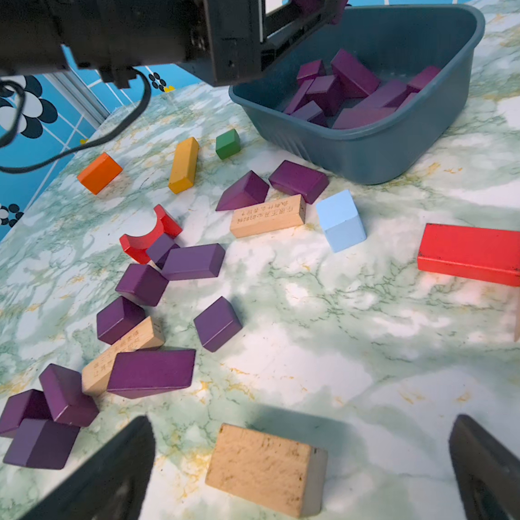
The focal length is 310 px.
Suppose the frame gets spun around a half turn. Would the tan block seen at 268,468 then be to the left or right of the red bar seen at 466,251?
right
From the camera's view, which of right or left makes the statement 'the red bar lies to the ___ of the light-blue block seen at 341,225' true?
right
Would the tan block seen at 268,468 lead if the light-blue block seen at 341,225 and the tan block seen at 268,468 got reeled in toward the camera together?
yes
